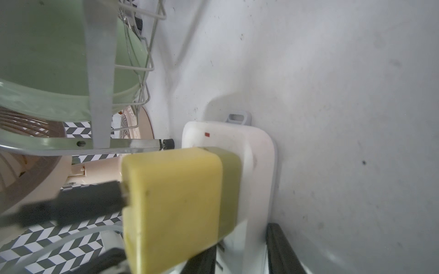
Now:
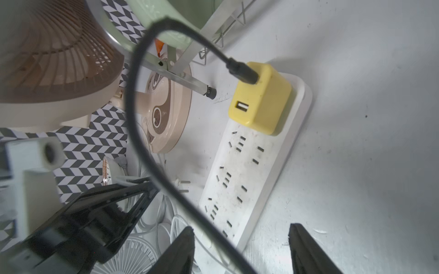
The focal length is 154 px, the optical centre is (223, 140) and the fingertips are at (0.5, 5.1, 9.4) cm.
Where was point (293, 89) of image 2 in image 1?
[231, 157]
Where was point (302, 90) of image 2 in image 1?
[248, 150]
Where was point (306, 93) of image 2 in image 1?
[258, 147]
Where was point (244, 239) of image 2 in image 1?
out of view
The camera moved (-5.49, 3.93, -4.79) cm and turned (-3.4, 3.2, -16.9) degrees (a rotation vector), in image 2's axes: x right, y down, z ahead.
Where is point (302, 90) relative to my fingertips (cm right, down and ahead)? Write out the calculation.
In image 1: (248, 150)
Lens distortion: small
Without the rotation = (248, 150) rotated by (3.4, -3.2, 16.9) degrees = (237, 146)
Disparity in x = 237 − 302 = -65 px
Pixels from centre = 237 − 223 = 14 px
Depth = (focal length × move right − pixels from centre × move ahead) ÷ disparity = (154 × (-5.49) − 14 × (-4.79)) ÷ (-65) = (-845.46 − (-67.06)) ÷ (-65) = -778.4 ÷ (-65) = 12.0 cm
Right of the camera ≈ 6.1 cm
Down from the camera ≈ -3.6 cm
Offset = (right, down, depth) − fingertips = (6.1, -3.6, 12.0) − (0.5, 5.1, 9.4) = (5.6, -8.7, 2.6) cm
Would the fingertips close on that exact spot? no
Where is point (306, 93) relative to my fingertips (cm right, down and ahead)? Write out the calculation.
In image 1: (258, 147)
Lens distortion: small
Without the rotation = (258, 147) rotated by (3.4, -3.2, 16.9) degrees = (247, 146)
Disparity in x = 247 − 306 = -59 px
Pixels from centre = 247 − 223 = 24 px
Depth = (focal length × move right − pixels from centre × move ahead) ÷ disparity = (154 × (-5.49) − 24 × (-4.79)) ÷ (-59) = (-845.46 − (-114.96)) ÷ (-59) = -730.5 ÷ (-59) = 12.4 cm
Right of the camera ≈ 6.7 cm
Down from the camera ≈ -3.5 cm
Offset = (right, down, depth) − fingertips = (6.7, -3.5, 12.4) − (0.5, 5.1, 9.4) = (6.2, -8.6, 3.0) cm
Would the fingertips close on that exact spot? no
